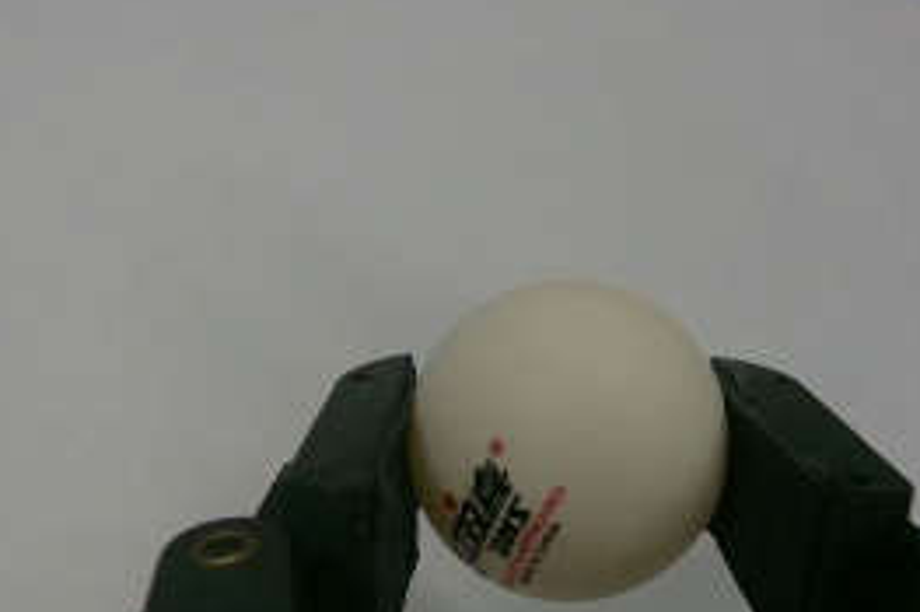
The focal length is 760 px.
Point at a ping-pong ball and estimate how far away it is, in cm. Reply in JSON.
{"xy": [568, 417], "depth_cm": 7.3}
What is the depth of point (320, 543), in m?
0.071
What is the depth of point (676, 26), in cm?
25.4
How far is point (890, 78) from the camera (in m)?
0.256
